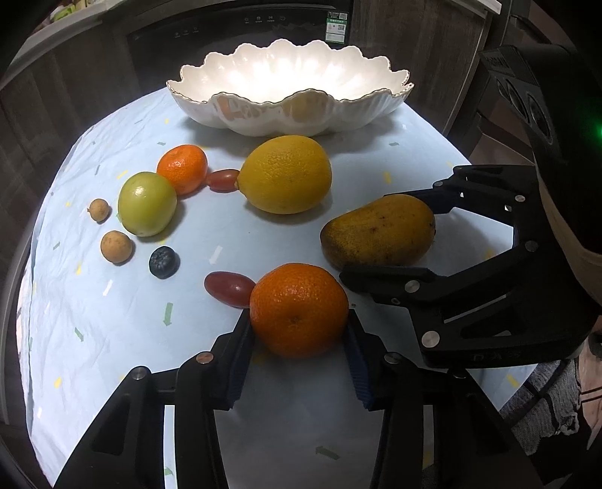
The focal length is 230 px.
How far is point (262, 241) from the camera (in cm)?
15.5
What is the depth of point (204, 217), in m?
0.165
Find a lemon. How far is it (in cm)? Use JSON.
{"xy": [287, 173], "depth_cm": 12.8}
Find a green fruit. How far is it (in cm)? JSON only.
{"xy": [147, 202], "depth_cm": 12.9}
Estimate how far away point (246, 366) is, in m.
0.089
